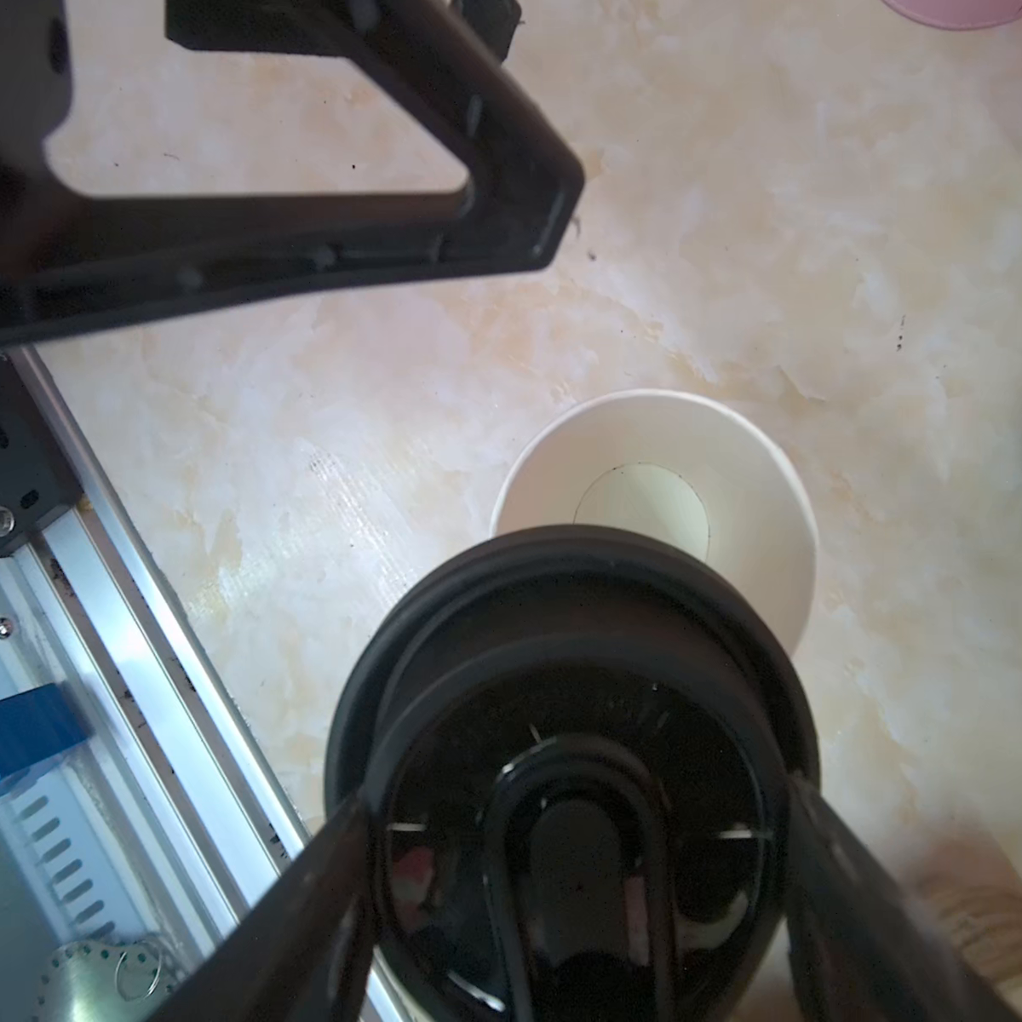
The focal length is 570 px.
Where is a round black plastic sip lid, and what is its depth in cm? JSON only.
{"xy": [572, 729], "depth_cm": 8.8}
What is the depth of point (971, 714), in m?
0.247
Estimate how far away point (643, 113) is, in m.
0.265
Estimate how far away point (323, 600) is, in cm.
27.4
